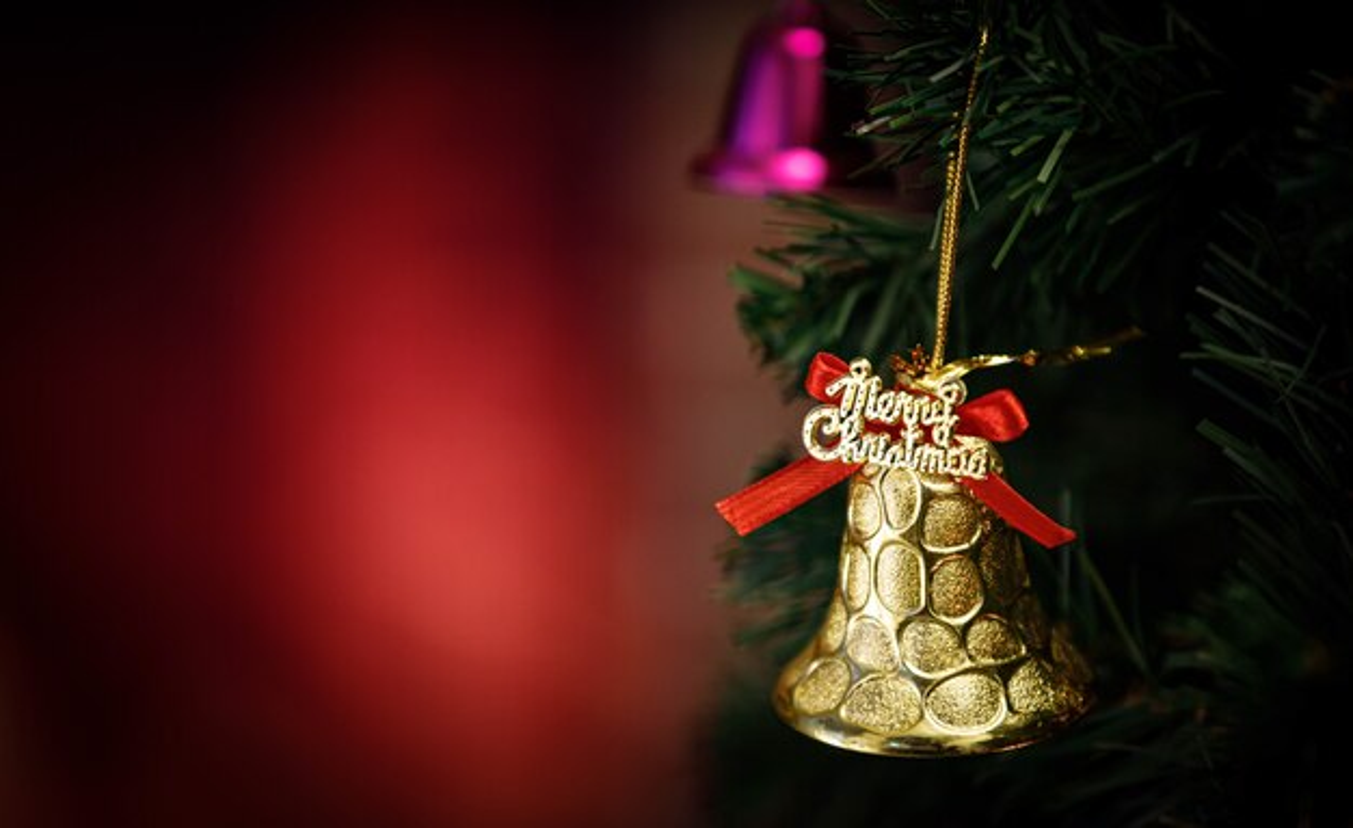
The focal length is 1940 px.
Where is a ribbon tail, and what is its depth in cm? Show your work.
Pixel: (781, 491)
Edges: (725, 517), (856, 465)
Apparent span = √((856 - 725)² + (517 - 465)²) = 141 px
Actual span ≈ 2.3 cm
Distance = focal length · actual span / apparent span = 1940 · 2.3 / 141 = 31.6 cm
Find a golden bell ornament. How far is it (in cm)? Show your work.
Pixel: (930, 632)
Edges: (869, 465), (975, 753)
Apparent span = √((975 - 869)² + (753 - 465)²) = 307 px
Actual span ≈ 5.1 cm
Distance = focal length · actual span / apparent span = 1940 · 5.1 / 307 = 32.2 cm
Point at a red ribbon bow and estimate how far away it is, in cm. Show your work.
Pixel: (828, 474)
Edges: (716, 504), (1070, 530)
Apparent span = √((1070 - 716)² + (530 - 504)²) = 355 px
Actual span ≈ 5.8 cm
Distance = focal length · actual span / apparent span = 1940 · 5.8 / 355 = 31.7 cm
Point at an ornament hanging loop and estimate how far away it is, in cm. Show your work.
Pixel: (956, 206)
Edges: (934, 366), (982, 20)
Apparent span = √((982 - 934)² + (366 - 20)²) = 349 px
Actual span ≈ 5.4 cm
Distance = focal length · actual span / apparent span = 1940 · 5.4 / 349 = 30.0 cm
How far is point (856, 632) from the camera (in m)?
0.33
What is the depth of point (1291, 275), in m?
0.30
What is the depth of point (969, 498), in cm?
32.4
